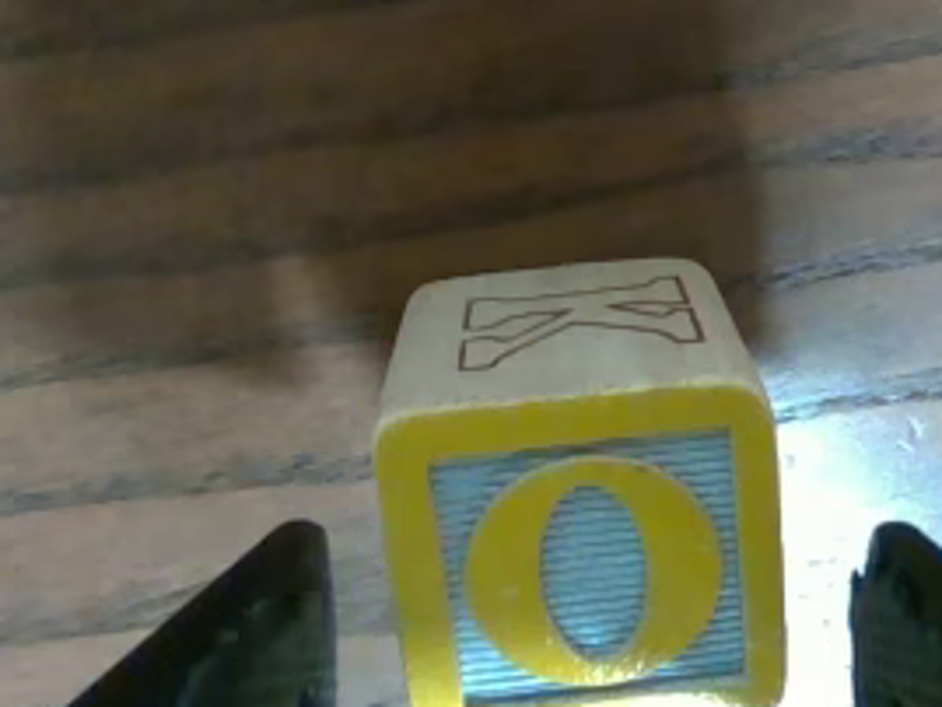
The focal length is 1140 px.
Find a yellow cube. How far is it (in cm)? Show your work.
Location: (579, 425)
Edge pixels: (388, 526), (777, 476)
Apparent size = √((777 - 388)² + (526 - 476)²) = 392 px
Physical size ≈ 2.9 cm
Distance = focal length × physical size / apparent size = 1140 × 2.9 / 392 = 8.4 cm
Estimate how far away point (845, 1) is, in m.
0.107
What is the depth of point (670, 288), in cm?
10.4
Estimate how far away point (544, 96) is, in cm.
10.8
